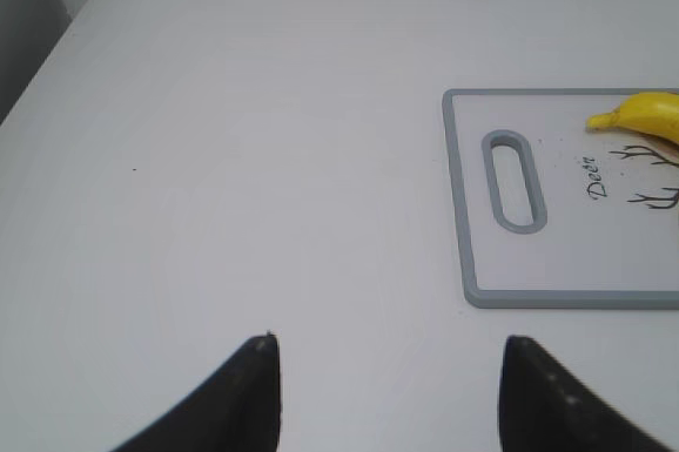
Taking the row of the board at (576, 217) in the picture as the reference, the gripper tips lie below it.
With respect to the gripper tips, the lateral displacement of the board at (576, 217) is 14.3 centimeters right.
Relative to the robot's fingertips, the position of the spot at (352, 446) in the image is lower.
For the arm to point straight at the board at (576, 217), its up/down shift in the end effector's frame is 7.2 centimeters down.
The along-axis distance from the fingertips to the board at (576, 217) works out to 30.7 centimeters.
